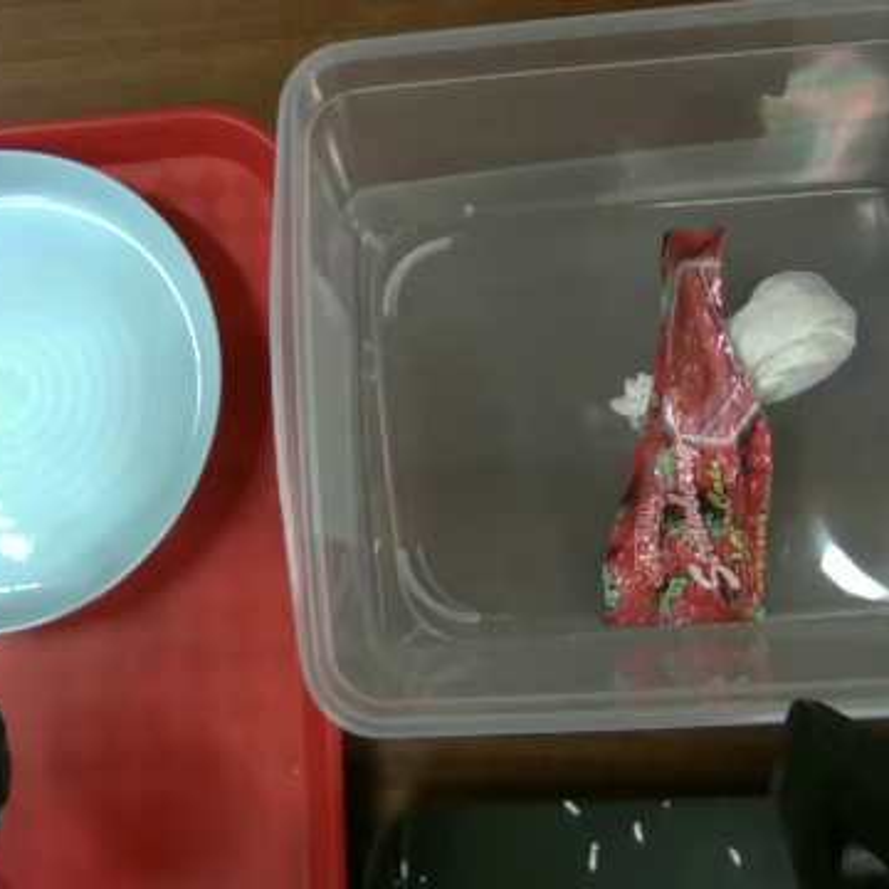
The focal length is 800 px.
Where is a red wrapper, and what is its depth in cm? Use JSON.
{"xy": [692, 470], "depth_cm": 26.5}
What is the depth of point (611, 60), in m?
0.225
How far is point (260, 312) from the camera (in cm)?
31.5
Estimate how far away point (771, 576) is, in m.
0.290
